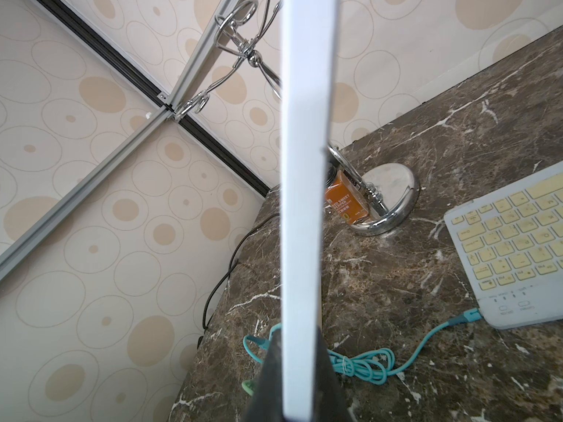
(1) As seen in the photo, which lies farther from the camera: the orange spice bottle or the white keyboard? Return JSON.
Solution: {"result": "orange spice bottle"}
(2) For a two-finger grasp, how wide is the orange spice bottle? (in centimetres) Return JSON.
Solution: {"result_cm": 4.7}
